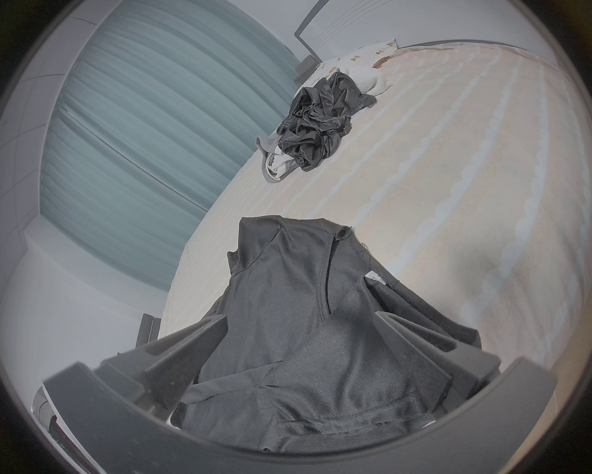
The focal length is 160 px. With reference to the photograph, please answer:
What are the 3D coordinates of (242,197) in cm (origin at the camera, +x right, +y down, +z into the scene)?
(-22.5, -16.3, 63.5)

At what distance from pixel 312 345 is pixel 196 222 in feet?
6.03

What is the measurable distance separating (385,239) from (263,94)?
159.8 cm

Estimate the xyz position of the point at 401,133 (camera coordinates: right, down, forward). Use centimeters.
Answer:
(17.0, -16.7, 20.1)

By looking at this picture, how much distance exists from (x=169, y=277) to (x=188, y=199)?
1279 mm

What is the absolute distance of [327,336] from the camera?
13.5cm

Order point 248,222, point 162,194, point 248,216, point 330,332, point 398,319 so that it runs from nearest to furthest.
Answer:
point 398,319 → point 330,332 → point 248,222 → point 248,216 → point 162,194

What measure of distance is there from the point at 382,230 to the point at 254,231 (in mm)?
252

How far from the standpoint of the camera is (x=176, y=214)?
1.43 meters

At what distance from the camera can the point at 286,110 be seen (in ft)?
4.05

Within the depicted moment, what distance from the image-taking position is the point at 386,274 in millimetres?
137

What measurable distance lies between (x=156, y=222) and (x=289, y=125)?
1844mm

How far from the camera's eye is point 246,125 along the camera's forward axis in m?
1.21

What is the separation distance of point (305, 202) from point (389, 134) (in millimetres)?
193

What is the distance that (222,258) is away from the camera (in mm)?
452

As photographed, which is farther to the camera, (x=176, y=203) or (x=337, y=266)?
(x=176, y=203)

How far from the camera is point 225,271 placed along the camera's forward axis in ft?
1.29

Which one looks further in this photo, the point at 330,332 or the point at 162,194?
the point at 162,194

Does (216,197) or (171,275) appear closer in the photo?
(216,197)

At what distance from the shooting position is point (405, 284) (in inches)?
4.77

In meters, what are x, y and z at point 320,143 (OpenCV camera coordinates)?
(0.052, -0.203, 0.312)

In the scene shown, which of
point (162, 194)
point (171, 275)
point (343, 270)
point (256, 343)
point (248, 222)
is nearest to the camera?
point (343, 270)

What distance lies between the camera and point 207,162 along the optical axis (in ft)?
4.18
